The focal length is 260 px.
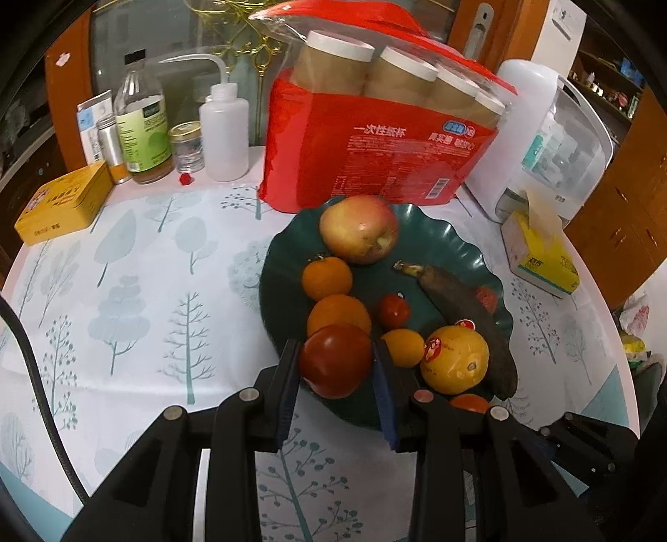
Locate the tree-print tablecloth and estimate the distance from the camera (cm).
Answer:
(146,292), 19.4 cm

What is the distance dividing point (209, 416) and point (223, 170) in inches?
12.07

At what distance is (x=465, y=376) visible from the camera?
0.15 m

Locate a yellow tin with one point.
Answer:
(62, 204)

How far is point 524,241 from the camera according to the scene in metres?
0.28

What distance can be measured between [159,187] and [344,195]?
257mm

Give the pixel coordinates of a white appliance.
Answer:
(554, 138)

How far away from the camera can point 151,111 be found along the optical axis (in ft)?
0.68

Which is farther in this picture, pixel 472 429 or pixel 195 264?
pixel 195 264

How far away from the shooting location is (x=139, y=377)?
151mm

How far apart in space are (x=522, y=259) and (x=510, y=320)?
0.12 meters

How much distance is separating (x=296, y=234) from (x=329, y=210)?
0.132 feet

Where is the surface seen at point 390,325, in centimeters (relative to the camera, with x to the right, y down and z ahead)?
(4.6, 3.4, 19.7)

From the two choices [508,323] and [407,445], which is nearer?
[407,445]

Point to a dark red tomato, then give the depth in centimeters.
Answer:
(335, 360), 10.7 centimeters

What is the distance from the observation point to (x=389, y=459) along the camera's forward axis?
0.15 m

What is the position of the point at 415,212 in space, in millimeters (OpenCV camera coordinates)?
(100, -84, 287)

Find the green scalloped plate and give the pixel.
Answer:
[454, 233]

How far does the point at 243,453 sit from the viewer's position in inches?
2.15

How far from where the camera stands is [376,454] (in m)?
0.16

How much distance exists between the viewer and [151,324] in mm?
179

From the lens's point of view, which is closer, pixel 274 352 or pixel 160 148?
pixel 274 352

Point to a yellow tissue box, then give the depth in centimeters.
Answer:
(542, 259), 26.3 centimeters
